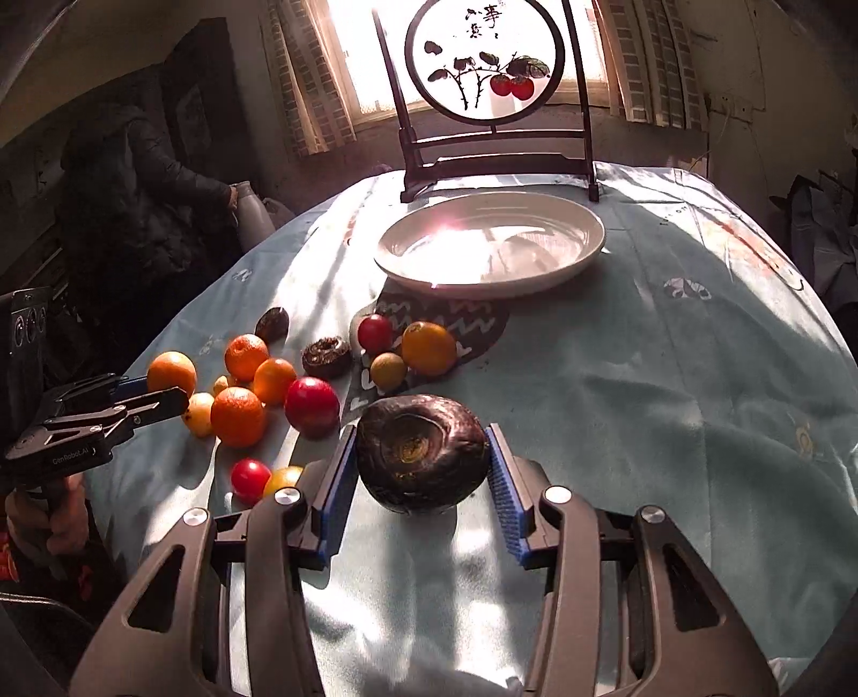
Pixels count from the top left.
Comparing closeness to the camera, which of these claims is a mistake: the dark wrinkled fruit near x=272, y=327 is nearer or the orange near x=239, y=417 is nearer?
The dark wrinkled fruit is nearer
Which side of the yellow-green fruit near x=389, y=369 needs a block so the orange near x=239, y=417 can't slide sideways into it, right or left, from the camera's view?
Left
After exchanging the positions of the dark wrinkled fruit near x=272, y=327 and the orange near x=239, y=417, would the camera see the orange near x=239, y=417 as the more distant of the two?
Yes
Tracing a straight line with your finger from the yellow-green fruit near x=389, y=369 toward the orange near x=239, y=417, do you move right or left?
Left
